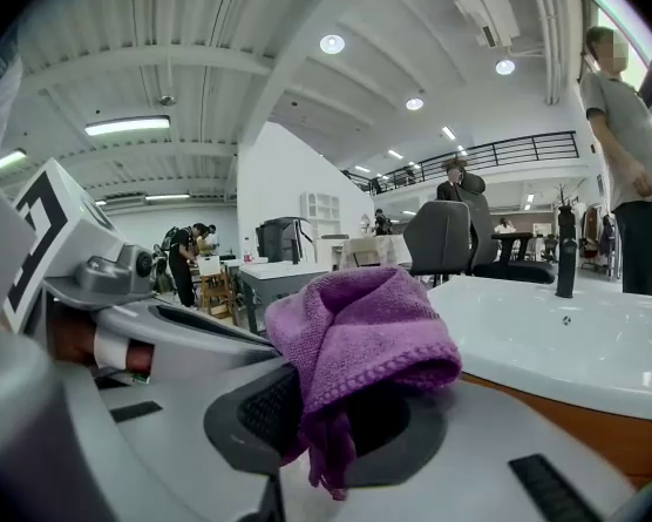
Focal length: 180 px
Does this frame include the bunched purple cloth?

yep

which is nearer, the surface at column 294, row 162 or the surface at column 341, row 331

the surface at column 341, row 331

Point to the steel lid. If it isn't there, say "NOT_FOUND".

NOT_FOUND

